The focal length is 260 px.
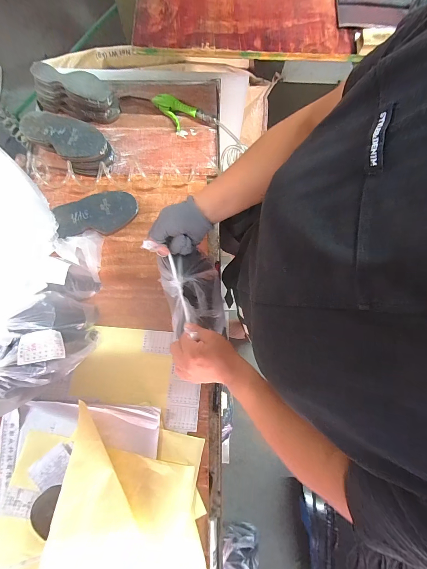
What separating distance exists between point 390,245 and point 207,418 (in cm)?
51.1

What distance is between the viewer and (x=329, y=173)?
0.648 ft

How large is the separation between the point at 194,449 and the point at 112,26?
5.708 feet

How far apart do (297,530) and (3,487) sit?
48.05 inches

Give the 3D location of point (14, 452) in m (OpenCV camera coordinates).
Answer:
(-0.402, 0.338, 0.525)

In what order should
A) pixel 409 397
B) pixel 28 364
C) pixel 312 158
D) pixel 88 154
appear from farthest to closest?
pixel 88 154
pixel 28 364
pixel 312 158
pixel 409 397

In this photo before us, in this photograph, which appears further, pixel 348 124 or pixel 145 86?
pixel 145 86

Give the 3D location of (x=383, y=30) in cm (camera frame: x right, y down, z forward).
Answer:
(30.6, -45.8, 46.8)

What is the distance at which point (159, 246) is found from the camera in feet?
1.375

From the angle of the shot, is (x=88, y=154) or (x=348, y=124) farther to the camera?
(x=88, y=154)

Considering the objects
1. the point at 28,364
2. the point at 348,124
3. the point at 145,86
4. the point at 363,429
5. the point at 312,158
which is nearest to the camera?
the point at 363,429

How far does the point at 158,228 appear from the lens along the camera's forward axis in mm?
412

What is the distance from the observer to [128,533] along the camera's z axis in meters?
0.466

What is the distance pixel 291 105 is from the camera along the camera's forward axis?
48.69 inches

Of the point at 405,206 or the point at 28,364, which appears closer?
the point at 405,206

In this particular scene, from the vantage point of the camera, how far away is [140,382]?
561 millimetres

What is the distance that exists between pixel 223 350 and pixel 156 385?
0.264 meters

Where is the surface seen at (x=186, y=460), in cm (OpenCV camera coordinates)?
(-5.5, 35.2, 52.0)

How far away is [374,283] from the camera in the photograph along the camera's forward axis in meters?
0.166

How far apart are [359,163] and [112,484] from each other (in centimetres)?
60.4

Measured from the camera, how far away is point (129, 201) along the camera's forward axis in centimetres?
63.2

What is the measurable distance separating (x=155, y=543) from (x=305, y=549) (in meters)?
1.049

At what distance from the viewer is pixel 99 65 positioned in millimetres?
931
